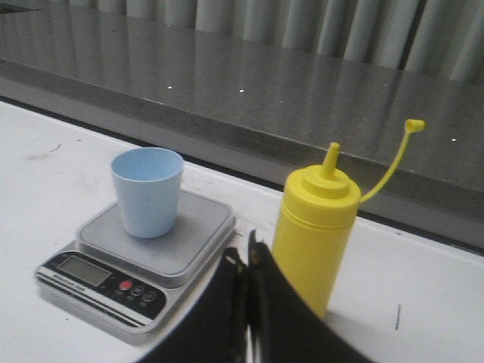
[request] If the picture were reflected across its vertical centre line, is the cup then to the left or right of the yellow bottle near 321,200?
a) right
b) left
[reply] a) right
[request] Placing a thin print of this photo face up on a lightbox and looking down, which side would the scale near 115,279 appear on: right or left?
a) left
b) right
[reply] a) left
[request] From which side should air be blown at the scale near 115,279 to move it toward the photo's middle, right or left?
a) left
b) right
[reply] a) left
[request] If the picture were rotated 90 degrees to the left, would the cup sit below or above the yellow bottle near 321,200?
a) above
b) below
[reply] b) below
